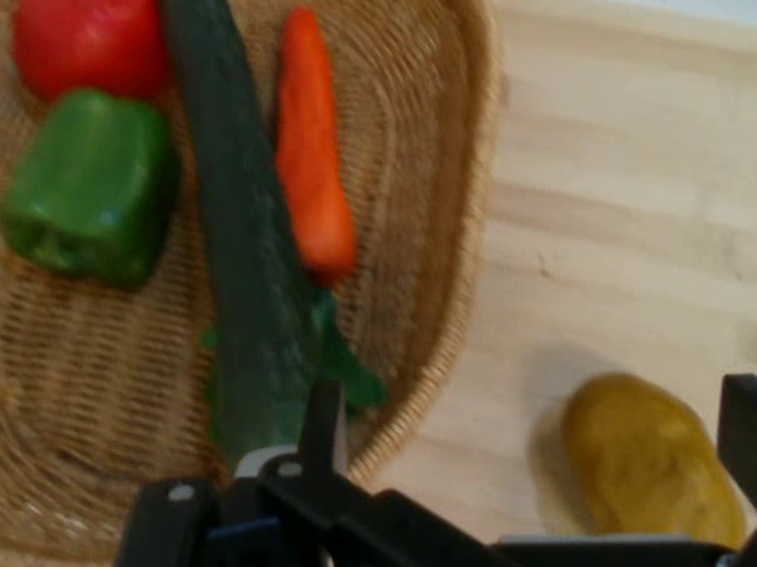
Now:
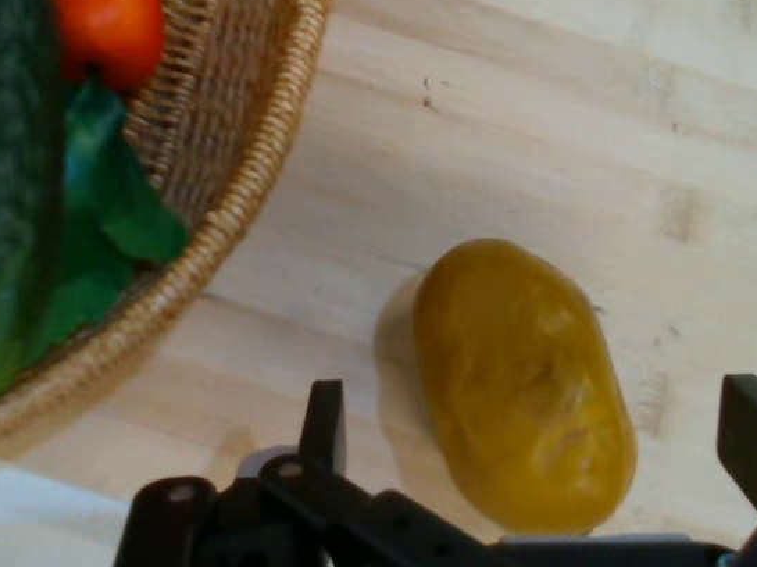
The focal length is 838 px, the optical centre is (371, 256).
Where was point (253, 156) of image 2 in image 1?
[447, 328]
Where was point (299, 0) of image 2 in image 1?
[462, 219]
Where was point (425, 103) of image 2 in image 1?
[543, 273]
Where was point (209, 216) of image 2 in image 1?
[423, 371]
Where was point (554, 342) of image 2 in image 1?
[675, 444]
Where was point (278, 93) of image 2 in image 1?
[457, 284]
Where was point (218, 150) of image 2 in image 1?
[397, 323]
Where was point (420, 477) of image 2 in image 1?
hidden
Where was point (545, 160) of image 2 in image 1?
[641, 309]
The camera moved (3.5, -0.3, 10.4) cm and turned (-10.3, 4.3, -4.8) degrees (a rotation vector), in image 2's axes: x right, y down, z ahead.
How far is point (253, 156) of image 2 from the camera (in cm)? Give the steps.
Match in image 1: (447, 328)
Lens distortion: small
Without the rotation = (447, 328) rotated by (10.3, -4.3, 4.8) degrees = (384, 181)
Parallax in x = 384 - 253 = 131 px
Pixels from centre = 384 - 371 = 13 px
Depth = (focal length · move right - pixels from centre · move ahead) / parallax = (838 · 3.5 - 13 · 10.4) / 131 = (2933 - 135.2) / 131 = 2797.8 / 131 = 21.4 cm
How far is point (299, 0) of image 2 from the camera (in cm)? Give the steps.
Match in image 1: (462, 219)
Lens distortion: small
Without the rotation = (462, 219) rotated by (10.3, -4.3, 4.8) degrees = (409, 71)
Parallax in x = 409 - 299 = 110 px
Pixels from centre = 409 - 371 = 38 px
Depth = (focal length · move right - pixels from centre · move ahead) / parallax = (838 · 3.5 - 38 · 10.4) / 110 = (2933 - 395.2) / 110 = 2537.8 / 110 = 23.1 cm
